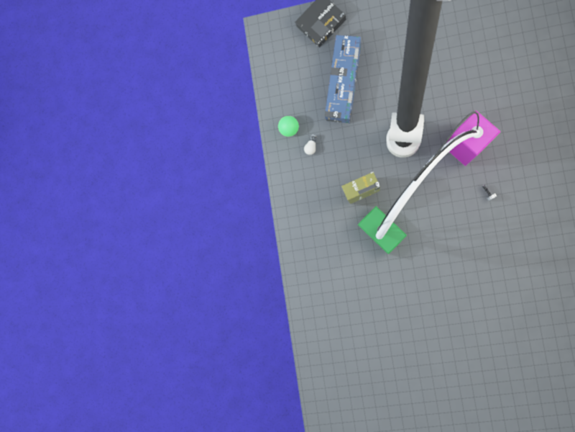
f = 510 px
1. Depth order question: does the surface at (424,37) come after the bulb at (310,145) going away from the camera? True or false?
False.
2. Depth order question: does the surface at (242,171) come after the surface at (285,132) going away from the camera? True or false?
True.
3. Depth order question: does the surface at (496,425) come after the surface at (249,129) going away from the camera? True or false?
False.
